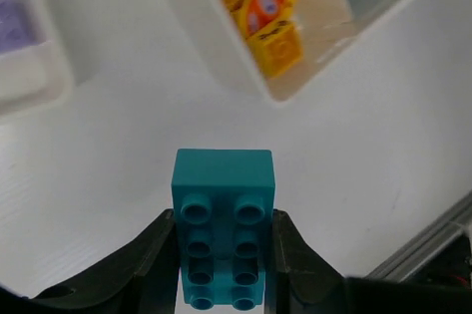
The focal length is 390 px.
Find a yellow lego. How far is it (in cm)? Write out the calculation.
Location: (274, 46)
Opposite edges: (265, 26), (290, 68)
Span in pixels = sqrt((290 - 265)**2 + (68 - 26)**2) = 49 px
True span ~ 3.8 cm
Depth = focal length * true span / span in pixels = 390 * 3.8 / 49 = 30.2 cm
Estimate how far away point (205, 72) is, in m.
0.34
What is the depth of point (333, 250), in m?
0.46
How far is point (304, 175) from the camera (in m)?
0.41
